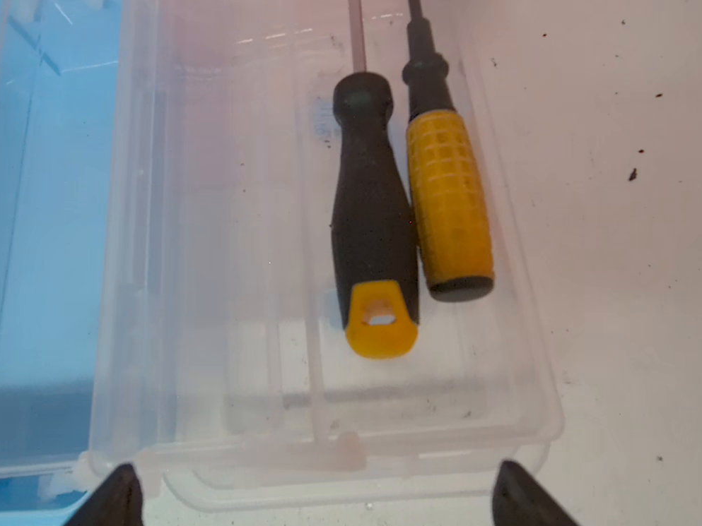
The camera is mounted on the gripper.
### Check whether the width of the yellow cap is under 1.4 inches.
Yes.

### Need depth of the yellow cap from the camera. Round it. Reply in plain English.
I'd estimate 5 inches.

